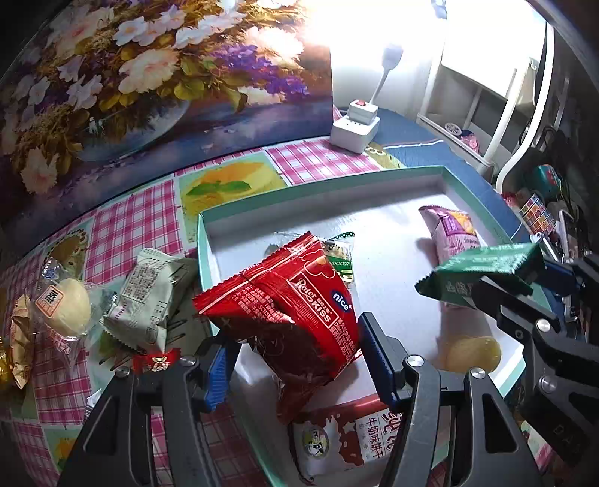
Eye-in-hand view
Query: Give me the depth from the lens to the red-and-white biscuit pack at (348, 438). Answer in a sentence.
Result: The camera is separated from the red-and-white biscuit pack at (348, 438) by 9.1cm.
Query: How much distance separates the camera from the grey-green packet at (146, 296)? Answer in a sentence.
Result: Seen from the camera, the grey-green packet at (146, 296) lies at a depth of 14.1cm.
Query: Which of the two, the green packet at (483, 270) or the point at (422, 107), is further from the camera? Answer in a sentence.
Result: Comparing how far the green packet at (483, 270) and the point at (422, 107) are from the camera, the farther is the point at (422, 107).
